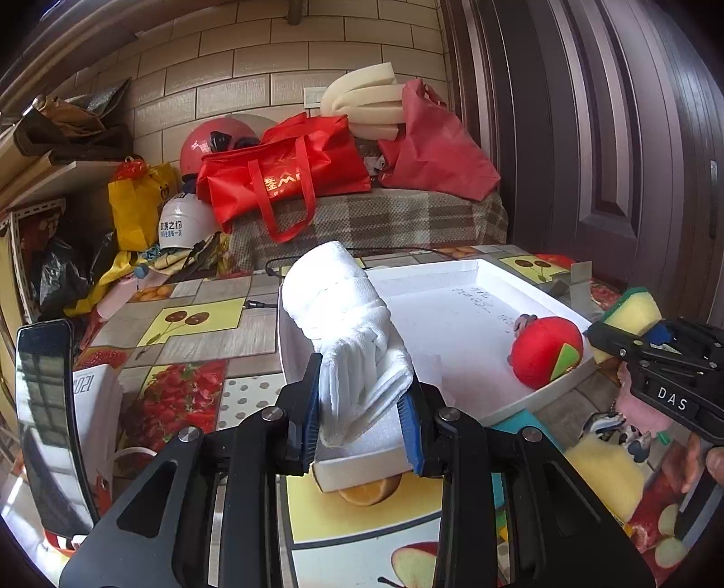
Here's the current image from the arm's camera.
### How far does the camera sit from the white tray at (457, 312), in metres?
It's about 0.334 metres away.

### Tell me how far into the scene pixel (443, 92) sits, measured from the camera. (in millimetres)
About 848 millimetres from the camera.

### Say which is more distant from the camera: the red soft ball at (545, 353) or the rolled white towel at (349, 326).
The red soft ball is the more distant one.

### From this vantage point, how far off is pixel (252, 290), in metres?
About 0.440 metres from the camera.

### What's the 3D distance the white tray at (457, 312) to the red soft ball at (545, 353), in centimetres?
My estimate is 16.0 centimetres.

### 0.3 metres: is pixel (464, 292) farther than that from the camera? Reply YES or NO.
YES.

